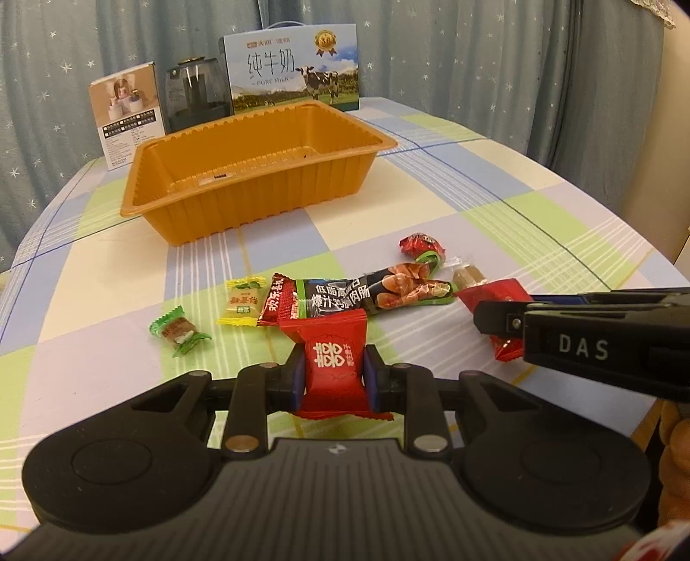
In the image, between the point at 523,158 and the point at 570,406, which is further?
the point at 523,158

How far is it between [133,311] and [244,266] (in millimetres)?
106

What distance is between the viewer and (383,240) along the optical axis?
0.290m

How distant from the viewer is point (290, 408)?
9.6 centimetres

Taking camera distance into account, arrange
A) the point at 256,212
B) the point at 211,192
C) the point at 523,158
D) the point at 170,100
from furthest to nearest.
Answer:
the point at 170,100, the point at 523,158, the point at 256,212, the point at 211,192

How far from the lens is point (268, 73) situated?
535 millimetres

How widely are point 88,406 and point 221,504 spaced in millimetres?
202

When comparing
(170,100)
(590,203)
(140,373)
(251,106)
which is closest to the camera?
(140,373)

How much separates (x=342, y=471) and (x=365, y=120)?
0.633 m

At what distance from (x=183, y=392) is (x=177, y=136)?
1.325 feet

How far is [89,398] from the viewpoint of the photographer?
16.6 cm

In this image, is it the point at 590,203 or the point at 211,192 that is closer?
the point at 211,192

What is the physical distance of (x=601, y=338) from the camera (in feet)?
0.237

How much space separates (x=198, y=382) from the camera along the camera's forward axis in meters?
0.086

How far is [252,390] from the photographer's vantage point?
0.274 feet

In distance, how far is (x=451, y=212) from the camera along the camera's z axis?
0.324 metres

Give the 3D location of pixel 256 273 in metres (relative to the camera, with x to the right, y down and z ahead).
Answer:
(-0.066, 0.000, 0.261)

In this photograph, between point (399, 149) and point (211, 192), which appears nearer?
point (211, 192)

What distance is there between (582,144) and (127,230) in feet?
4.881

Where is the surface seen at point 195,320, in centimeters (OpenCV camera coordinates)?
(-10.6, 3.5, 22.3)

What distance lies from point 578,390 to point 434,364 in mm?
107

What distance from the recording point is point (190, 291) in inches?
9.72

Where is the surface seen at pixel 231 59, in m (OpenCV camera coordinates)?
(-0.199, -0.404, 0.489)
